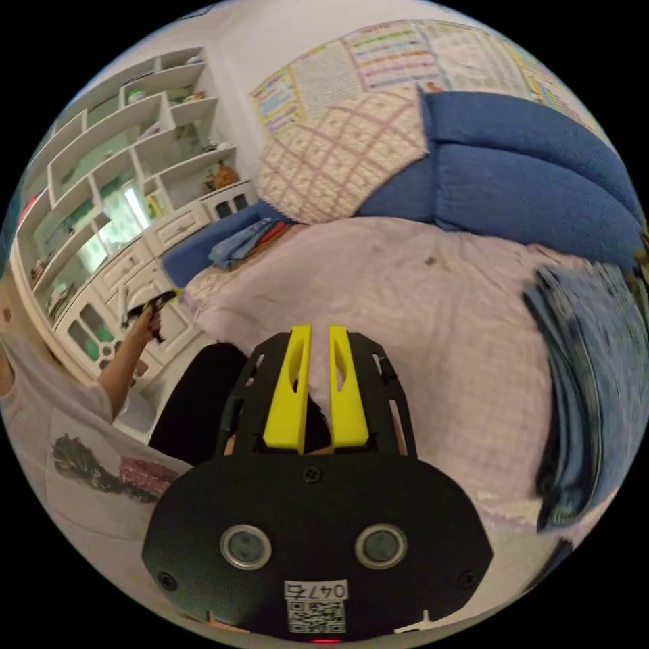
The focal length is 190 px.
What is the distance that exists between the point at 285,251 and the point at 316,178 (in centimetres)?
48.9

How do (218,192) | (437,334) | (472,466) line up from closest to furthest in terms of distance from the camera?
1. (472,466)
2. (437,334)
3. (218,192)

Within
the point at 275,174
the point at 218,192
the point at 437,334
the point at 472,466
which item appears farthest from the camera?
the point at 218,192

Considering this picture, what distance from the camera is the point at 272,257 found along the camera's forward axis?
0.890m

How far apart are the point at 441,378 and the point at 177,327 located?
2.212 m

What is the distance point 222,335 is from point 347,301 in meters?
0.447

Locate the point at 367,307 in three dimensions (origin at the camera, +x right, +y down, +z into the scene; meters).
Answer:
(0.096, -0.060, 0.457)

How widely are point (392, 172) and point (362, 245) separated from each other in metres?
0.392

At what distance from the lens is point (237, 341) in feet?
1.816

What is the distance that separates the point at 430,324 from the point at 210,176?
9.543 ft

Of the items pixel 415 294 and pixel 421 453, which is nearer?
pixel 421 453

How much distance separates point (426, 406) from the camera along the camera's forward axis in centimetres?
28.6

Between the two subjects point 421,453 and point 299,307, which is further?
point 299,307

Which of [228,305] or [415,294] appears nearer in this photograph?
[415,294]

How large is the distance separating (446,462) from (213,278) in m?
1.312

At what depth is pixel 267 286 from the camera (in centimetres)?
69.2

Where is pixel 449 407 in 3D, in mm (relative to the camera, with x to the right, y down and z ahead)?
(207, 128, 271)

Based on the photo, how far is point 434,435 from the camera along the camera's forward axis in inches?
9.94

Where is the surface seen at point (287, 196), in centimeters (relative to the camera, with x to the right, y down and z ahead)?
(-26.7, -89.9, 107.2)

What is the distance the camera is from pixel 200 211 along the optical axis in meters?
1.368

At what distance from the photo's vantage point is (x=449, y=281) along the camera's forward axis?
45.6 centimetres

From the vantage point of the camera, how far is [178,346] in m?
1.691

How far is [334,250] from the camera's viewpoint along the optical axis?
0.756 meters
